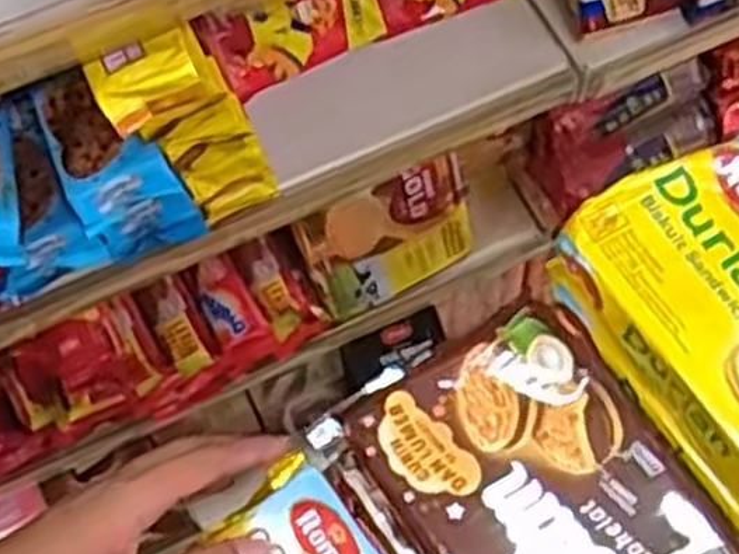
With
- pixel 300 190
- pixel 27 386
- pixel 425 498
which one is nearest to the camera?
pixel 425 498

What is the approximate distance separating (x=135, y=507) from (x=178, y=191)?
10.88 inches

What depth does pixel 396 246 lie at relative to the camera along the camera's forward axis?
100.2 cm

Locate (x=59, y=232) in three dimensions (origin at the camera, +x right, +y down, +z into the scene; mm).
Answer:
(-191, -27, 696)

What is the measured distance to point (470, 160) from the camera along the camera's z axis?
102.0cm

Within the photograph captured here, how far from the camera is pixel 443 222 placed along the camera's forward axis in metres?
1.012

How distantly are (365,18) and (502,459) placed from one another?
0.440 m

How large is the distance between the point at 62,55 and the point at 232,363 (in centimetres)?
44.2

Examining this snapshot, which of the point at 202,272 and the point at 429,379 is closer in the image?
the point at 429,379

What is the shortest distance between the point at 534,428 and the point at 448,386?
0.047 meters

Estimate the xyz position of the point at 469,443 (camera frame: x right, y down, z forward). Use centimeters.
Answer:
(4.8, 8.0, 52.3)

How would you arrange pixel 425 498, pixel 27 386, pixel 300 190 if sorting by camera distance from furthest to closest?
pixel 27 386 → pixel 300 190 → pixel 425 498

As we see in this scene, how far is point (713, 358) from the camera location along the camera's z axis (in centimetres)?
50.2

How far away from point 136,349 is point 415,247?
0.865ft

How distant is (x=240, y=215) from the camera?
0.773 meters

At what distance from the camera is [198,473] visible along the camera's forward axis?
0.488 metres

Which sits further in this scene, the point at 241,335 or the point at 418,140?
the point at 241,335

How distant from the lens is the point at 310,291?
1.004m

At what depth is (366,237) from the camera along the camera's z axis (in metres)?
0.974

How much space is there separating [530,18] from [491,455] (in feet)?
1.485

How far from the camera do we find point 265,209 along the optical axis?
30.66 inches

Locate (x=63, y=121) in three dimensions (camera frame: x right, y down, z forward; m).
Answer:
(-0.186, -0.094, 0.687)

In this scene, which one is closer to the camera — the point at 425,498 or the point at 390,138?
the point at 425,498
